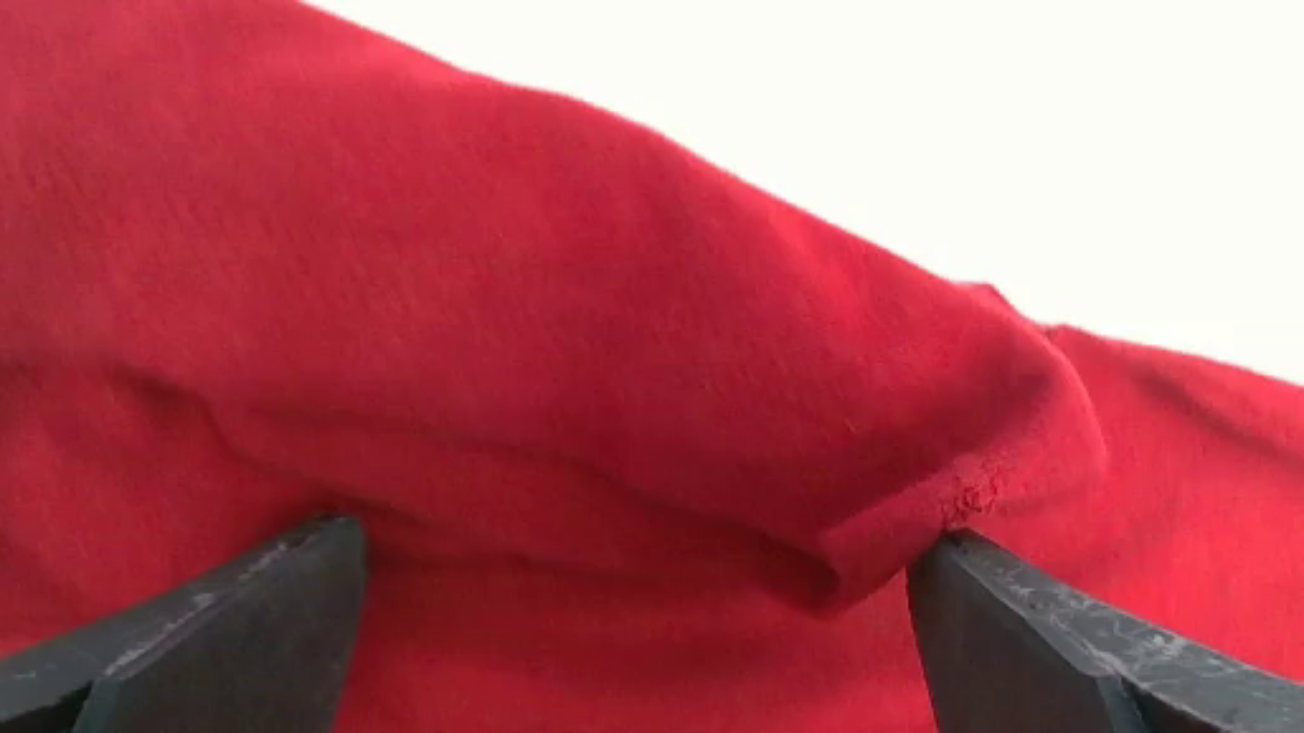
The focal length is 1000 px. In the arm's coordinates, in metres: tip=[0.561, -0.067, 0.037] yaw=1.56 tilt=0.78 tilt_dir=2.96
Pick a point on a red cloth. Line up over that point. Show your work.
Red cloth: pixel (216, 267)
Going straight down, the gripper lands at: (632, 528)
Offset right in the image ≈ -0.052 m
Offset up in the image ≈ 0.038 m
Image right, in the arm's axes = (cos(yaw), sin(yaw)) = (cos(1.56), sin(1.56)) = (0.011, 1.000)
Image up, in the arm's axes = (-sin(yaw), cos(yaw)) = (-1.000, 0.011)
Move = offset right × image right + offset up × image up = -0.052 × (0.011, 1.000) + 0.038 × (-1.000, 0.011) = (-0.039, -0.052) m
New position = tip + move = (0.561, -0.067) + (-0.039, -0.052) = (0.522, -0.119) m
Distance to move = √((-0.039)² + (-0.052)²) = 0.065 m
Lined up to begin with (within 0.02 m)? 0.065 ≥ 0.02, so no
